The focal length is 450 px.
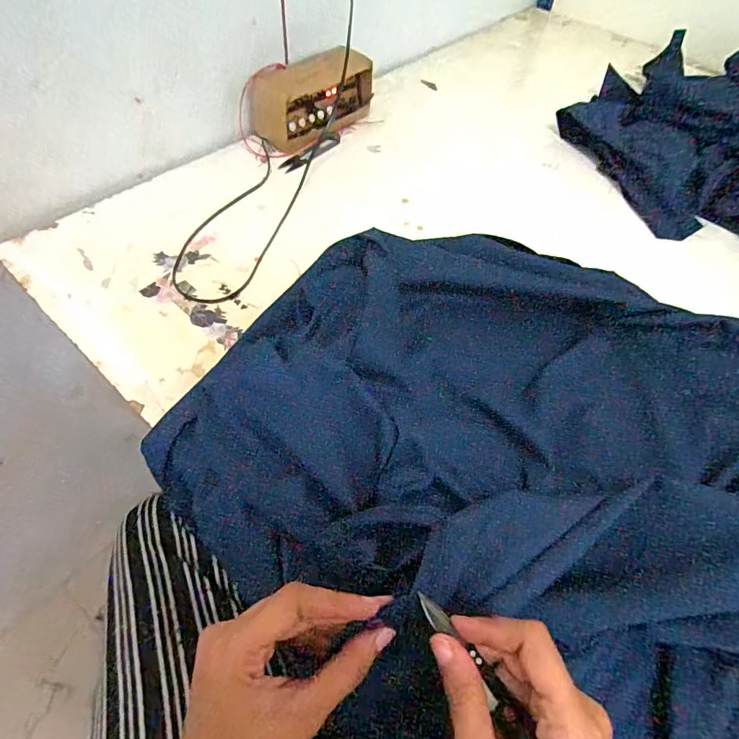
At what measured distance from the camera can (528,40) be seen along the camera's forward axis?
35.73 inches

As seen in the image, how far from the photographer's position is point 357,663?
0.797 ft

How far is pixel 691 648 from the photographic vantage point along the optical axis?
0.316 metres

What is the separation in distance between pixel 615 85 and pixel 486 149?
29.1 cm

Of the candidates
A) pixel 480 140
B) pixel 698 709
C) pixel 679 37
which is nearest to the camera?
pixel 698 709

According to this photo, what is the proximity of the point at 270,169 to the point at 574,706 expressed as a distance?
638mm

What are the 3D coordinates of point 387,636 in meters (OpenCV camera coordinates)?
(0.010, 0.148, 0.249)

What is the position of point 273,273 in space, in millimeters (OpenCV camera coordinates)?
(-112, -112, 522)

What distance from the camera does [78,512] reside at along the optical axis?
0.977 m

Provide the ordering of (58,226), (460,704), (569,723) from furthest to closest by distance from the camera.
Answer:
1. (58,226)
2. (460,704)
3. (569,723)

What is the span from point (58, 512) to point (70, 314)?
2.271 feet

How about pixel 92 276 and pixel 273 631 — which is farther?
pixel 92 276

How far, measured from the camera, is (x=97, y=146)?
0.544 metres

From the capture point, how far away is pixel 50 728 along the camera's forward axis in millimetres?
883

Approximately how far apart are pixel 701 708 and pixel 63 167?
2.578 ft

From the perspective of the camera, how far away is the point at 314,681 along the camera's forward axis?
23.4 centimetres

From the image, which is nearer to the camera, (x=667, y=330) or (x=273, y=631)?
(x=273, y=631)

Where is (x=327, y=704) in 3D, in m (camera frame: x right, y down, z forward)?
(-0.022, 0.174, 0.232)

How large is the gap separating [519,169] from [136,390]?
0.602 m

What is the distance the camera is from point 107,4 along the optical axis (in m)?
0.473

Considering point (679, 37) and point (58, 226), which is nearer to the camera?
point (58, 226)

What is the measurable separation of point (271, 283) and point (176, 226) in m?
0.144

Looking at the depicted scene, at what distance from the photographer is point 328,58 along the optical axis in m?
0.659
